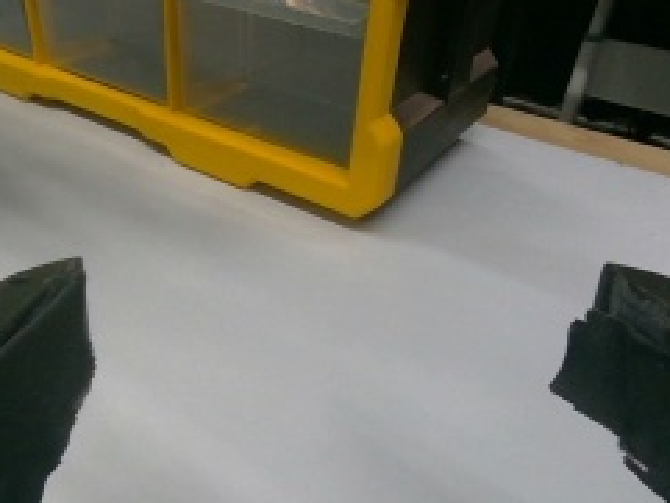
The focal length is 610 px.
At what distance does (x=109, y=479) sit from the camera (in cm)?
17.4

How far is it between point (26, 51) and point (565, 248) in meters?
0.349

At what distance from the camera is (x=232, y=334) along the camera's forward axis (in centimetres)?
23.1

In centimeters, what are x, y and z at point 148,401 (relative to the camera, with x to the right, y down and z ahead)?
(-6.4, 5.1, 19.9)

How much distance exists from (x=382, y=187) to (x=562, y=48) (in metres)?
1.466

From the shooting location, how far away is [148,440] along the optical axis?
0.614 feet

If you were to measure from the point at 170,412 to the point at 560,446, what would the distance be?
0.129 m

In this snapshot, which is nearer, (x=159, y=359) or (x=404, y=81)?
(x=159, y=359)

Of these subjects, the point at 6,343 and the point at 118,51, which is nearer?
the point at 6,343

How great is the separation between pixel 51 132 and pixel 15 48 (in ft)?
0.268

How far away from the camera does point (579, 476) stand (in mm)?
196

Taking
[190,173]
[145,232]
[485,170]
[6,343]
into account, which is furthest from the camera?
[485,170]

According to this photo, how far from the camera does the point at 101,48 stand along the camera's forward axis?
1.133ft

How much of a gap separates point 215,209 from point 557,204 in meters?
0.183

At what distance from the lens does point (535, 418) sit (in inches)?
8.41

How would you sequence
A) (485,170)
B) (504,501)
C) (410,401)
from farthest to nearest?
(485,170), (410,401), (504,501)

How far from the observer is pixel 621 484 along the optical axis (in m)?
0.195

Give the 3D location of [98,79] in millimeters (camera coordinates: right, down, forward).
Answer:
(-146, -106, 360)

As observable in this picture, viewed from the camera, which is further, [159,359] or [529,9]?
[529,9]

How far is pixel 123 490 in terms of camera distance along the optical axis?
0.172 meters

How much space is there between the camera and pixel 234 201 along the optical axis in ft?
1.015

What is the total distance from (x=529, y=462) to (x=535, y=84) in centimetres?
158.0

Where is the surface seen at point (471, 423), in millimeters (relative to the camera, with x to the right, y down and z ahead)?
(45, 58, 208)
